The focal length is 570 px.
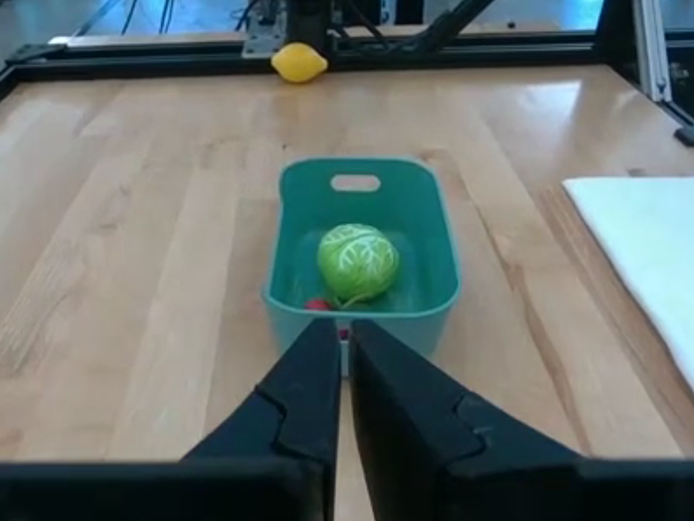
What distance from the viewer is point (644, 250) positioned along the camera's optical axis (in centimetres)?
39.1

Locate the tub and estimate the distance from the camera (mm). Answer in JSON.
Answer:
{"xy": [364, 208], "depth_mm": 399}

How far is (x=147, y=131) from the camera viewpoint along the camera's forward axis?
0.544 metres

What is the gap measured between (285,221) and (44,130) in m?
0.336

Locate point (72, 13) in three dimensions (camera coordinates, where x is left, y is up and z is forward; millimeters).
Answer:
(1840, 1659, 3589)

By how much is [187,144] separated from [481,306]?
319mm

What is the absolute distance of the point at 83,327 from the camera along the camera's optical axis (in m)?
0.333

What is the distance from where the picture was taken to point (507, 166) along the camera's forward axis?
0.494 m

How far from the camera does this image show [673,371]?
0.318m

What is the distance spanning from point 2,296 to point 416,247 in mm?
276

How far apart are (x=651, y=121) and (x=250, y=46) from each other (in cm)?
44.5

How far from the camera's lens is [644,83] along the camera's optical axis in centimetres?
62.3

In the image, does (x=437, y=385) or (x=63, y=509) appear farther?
(x=437, y=385)

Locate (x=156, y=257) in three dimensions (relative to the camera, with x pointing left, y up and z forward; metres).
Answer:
(0.135, 0.002, 0.389)

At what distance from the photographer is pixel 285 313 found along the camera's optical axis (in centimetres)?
28.7

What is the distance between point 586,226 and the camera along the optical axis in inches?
16.76

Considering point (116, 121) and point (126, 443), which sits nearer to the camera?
point (126, 443)
